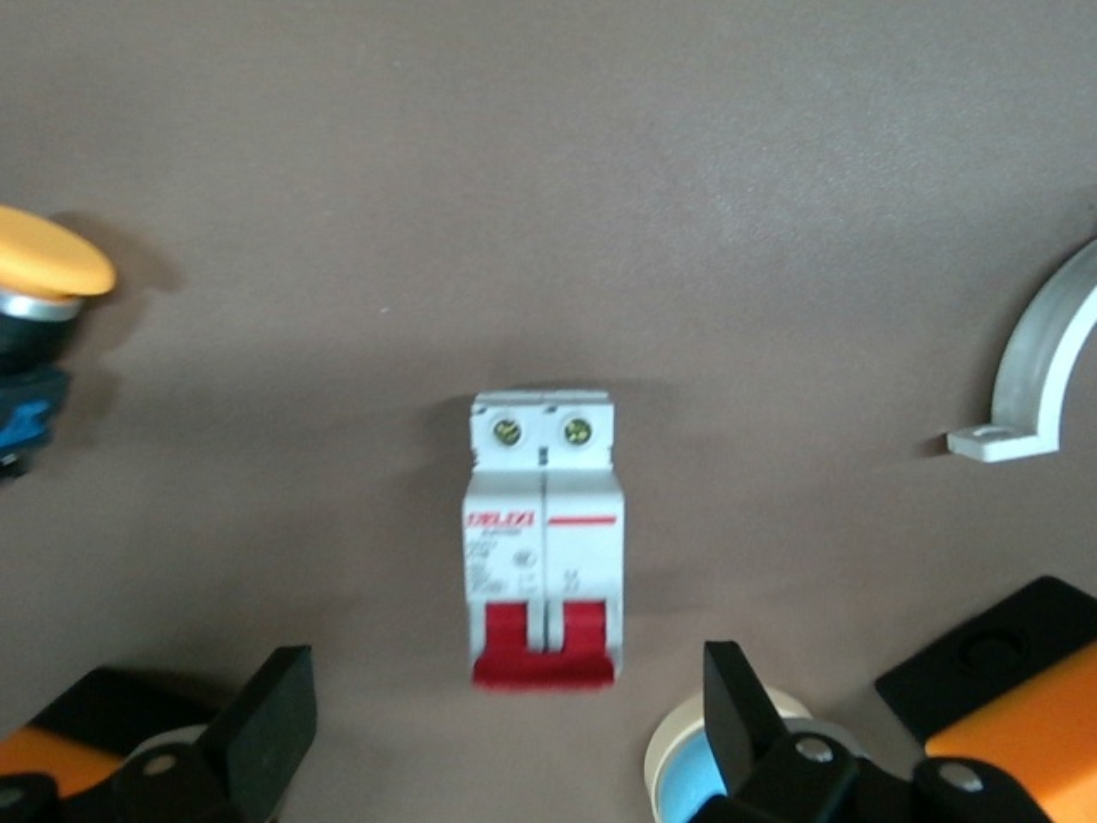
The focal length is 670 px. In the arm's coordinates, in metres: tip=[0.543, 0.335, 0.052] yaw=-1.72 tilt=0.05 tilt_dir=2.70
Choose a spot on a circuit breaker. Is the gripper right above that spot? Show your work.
Circuit breaker: at (544, 540)
Where the gripper would land: (509, 655)
Gap right in the image ~ 0.009 m
Gap up in the image ~ 0.034 m
Image right, in the arm's axes = (cos(yaw), sin(yaw)) = (cos(-1.72), sin(-1.72)) = (-0.149, -0.989)
Image up, in the arm's axes = (-sin(yaw), cos(yaw)) = (0.989, -0.149)
Move = gap right * image right + gap up * image up = 0.009 * (-0.149, -0.989) + 0.034 * (0.989, -0.149) = (0.032, -0.014) m
New position = tip + move = (0.543, 0.335) + (0.032, -0.014) = (0.575, 0.321) m
Length of the move = sqrt(0.032**2 + (-0.014)**2) = 0.035 m
Lined up (within 0.02 m)? 0.035 >= 0.02, so no
